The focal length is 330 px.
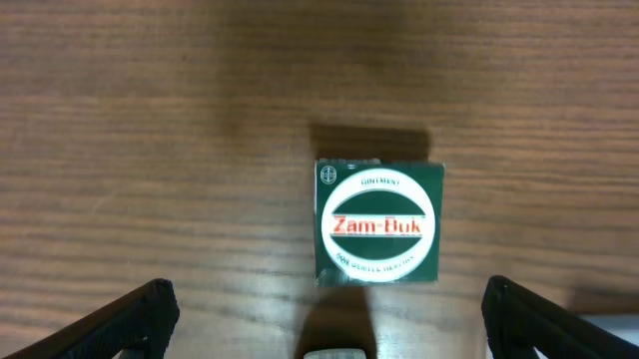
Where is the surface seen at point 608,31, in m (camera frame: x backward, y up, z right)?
(-0.171, 0.080, 0.153)

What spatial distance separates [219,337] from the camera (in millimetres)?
193

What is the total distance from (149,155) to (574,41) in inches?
9.39

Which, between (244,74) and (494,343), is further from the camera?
(244,74)

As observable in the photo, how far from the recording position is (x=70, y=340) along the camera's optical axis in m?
0.06

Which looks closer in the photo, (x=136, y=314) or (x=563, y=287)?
(x=136, y=314)

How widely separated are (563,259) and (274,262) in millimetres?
170

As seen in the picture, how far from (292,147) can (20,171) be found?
152 millimetres

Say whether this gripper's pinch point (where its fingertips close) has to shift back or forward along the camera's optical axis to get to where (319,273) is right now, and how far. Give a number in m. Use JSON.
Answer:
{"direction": "forward", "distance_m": 0.061}

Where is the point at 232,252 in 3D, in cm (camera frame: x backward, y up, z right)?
(-18.6, -4.1, -5.1)

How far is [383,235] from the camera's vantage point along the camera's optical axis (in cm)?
15.3

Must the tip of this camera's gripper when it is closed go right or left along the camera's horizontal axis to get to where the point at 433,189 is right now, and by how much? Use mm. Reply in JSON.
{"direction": "right", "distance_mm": 54}

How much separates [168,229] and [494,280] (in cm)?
16.5

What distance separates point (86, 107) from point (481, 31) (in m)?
0.22

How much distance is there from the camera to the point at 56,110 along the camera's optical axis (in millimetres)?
174

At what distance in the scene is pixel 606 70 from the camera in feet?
0.57

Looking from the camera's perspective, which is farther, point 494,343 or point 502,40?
point 502,40

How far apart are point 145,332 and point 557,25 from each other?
0.23m

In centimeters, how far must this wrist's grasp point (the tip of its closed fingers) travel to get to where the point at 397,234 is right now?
6.9

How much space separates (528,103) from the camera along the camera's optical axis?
17.6 centimetres

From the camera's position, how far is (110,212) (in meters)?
0.18

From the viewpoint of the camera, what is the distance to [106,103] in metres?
0.17

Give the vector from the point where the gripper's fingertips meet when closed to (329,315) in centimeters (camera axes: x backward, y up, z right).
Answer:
(-9.7, -4.6, 0.6)

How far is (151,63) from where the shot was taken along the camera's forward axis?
0.562 feet

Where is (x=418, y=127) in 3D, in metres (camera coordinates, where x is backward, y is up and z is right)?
(-0.177, 0.029, 0.053)
